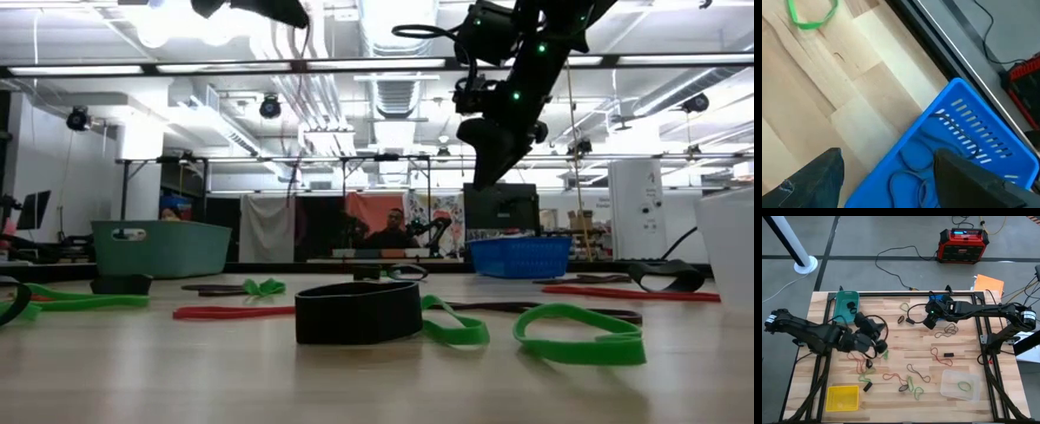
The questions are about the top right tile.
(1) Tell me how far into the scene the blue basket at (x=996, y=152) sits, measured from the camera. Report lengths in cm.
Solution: 26.7 cm.
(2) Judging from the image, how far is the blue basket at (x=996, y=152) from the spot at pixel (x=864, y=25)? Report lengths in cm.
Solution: 18.6 cm.
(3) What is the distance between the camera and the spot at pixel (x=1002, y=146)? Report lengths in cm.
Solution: 25.9 cm.
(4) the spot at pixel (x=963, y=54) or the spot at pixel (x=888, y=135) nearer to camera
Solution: The spot at pixel (x=888, y=135).
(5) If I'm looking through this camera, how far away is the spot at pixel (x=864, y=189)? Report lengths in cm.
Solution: 18.3 cm.
